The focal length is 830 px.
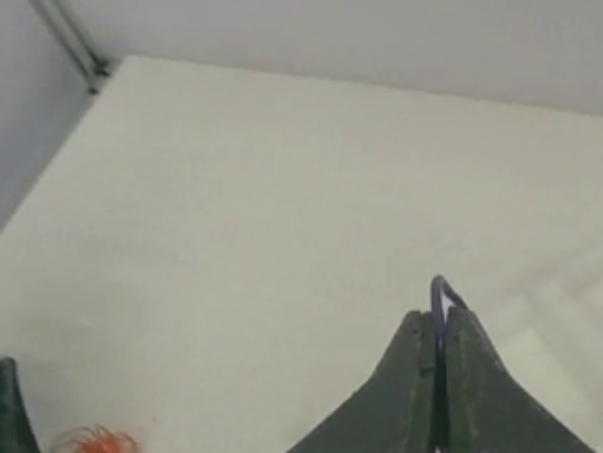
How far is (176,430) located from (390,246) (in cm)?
25.9

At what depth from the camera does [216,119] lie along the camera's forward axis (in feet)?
3.23

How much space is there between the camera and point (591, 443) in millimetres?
631

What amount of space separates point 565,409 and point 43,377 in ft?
1.63

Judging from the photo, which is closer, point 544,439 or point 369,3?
point 544,439

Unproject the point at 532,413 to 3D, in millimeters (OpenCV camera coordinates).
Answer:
(26, 22, 92)

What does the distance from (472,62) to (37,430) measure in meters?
0.55

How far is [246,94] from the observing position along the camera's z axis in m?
1.00

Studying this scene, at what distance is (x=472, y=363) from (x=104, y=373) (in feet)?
2.46

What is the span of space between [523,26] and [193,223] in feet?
1.30

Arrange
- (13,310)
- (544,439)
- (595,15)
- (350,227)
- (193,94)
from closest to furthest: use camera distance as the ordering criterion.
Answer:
1. (544,439)
2. (595,15)
3. (350,227)
4. (13,310)
5. (193,94)

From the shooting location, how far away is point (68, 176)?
99.8 cm

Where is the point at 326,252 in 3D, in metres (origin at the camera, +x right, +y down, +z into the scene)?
(0.027, 0.026, 0.828)

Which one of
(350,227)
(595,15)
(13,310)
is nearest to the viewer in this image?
(595,15)

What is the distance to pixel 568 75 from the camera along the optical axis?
0.80m

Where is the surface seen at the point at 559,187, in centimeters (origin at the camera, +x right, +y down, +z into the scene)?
(25.6, -3.9, 79.1)

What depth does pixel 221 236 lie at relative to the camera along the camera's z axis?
0.88 metres

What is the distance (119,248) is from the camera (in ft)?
2.99

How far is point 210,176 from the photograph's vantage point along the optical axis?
933mm

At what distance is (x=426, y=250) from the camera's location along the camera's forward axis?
31.28 inches

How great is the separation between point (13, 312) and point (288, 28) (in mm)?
413

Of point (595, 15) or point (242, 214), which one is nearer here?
point (595, 15)

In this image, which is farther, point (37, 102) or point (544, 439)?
point (37, 102)
